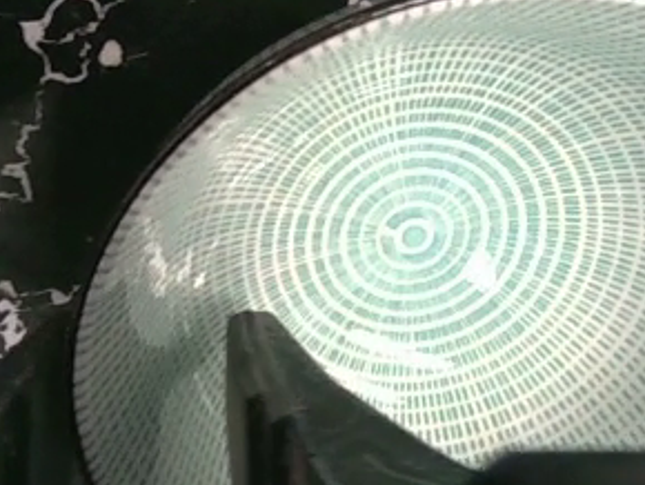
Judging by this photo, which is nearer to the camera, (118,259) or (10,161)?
(118,259)

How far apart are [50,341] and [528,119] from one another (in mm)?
82

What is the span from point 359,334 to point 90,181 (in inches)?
2.28

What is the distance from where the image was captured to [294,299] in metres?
0.16

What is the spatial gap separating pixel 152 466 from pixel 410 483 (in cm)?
6.6

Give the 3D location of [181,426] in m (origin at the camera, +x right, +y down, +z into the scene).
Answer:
(-0.023, 0.030, 0.140)

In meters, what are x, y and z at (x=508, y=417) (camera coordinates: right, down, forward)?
(0.033, 0.031, 0.164)

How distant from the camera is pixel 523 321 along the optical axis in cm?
16.3

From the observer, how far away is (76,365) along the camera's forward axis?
11.8 cm

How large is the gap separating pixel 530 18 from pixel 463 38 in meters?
0.02

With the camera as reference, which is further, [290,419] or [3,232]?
[3,232]

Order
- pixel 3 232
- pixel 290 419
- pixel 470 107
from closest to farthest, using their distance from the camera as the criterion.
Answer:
1. pixel 290 419
2. pixel 470 107
3. pixel 3 232

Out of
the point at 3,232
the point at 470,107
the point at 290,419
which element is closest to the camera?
the point at 290,419

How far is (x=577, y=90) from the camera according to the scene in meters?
0.14

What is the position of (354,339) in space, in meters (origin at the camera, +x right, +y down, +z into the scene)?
(0.006, 0.018, 0.164)

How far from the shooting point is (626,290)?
6.08 inches

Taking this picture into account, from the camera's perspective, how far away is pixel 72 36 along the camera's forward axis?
0.15 m

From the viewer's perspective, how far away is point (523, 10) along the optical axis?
107 millimetres

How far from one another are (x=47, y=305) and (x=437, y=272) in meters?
0.08

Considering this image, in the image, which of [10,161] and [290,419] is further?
[10,161]

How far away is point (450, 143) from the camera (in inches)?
5.87

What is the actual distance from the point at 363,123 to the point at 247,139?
0.064 ft

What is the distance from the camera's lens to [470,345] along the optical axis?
0.17 meters
